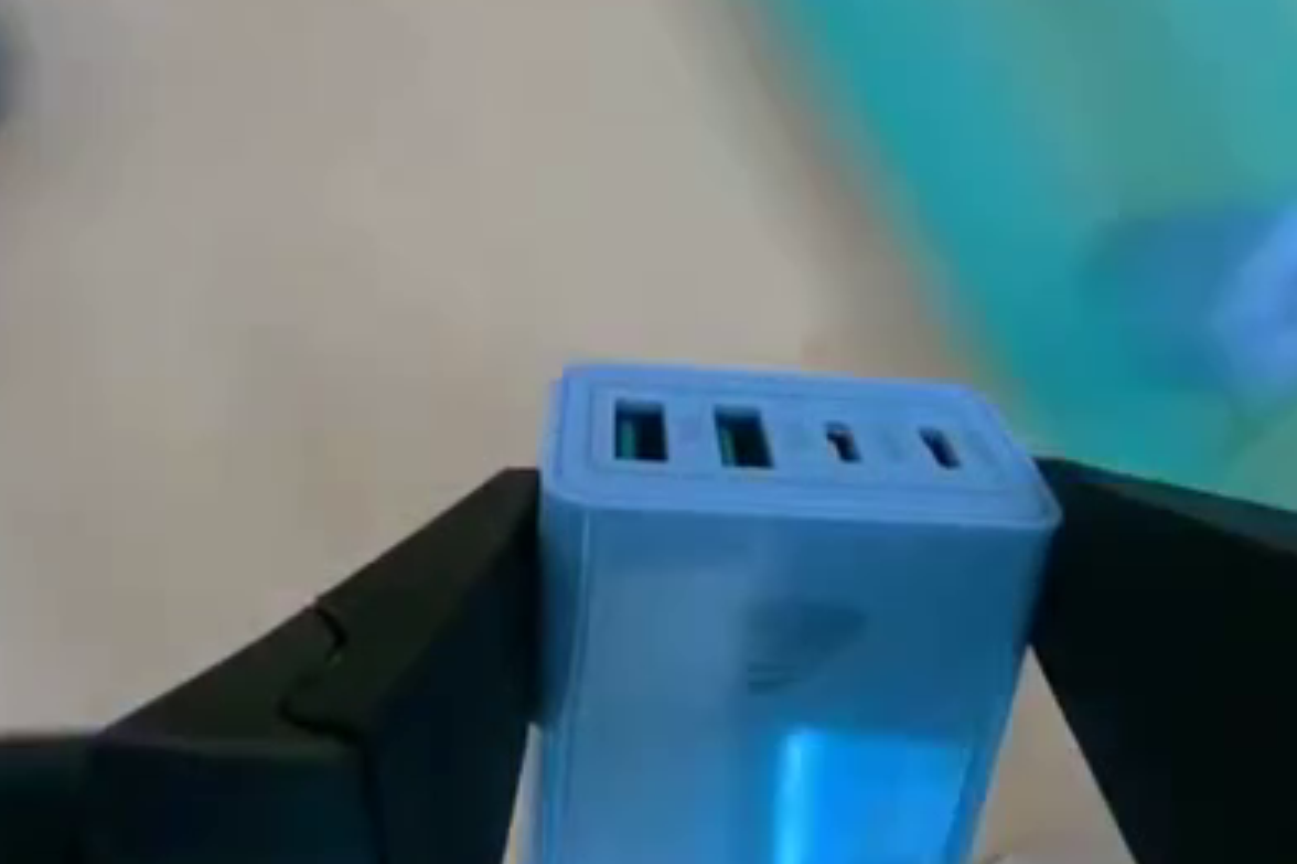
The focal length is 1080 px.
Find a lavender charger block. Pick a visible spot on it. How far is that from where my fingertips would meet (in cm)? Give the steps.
Where the fingertips would meet: pixel (794, 516), depth ≈ 10.9 cm
Lavender charger block: pixel (775, 686), depth ≈ 9.3 cm
Forward = object depth − fingertip depth = 9.3 − 10.9 = -1.6 cm
Right of the fingertips ≈ -0.3 cm
Down from the fingertips ≈ 1.2 cm
Total distance = √(forward² + right² + down²) = √((-1.6)² + (-0.3)² + 1.2²) = 2.0 cm
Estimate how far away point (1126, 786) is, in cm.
8.4
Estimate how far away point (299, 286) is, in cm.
23.4
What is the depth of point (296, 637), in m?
0.070
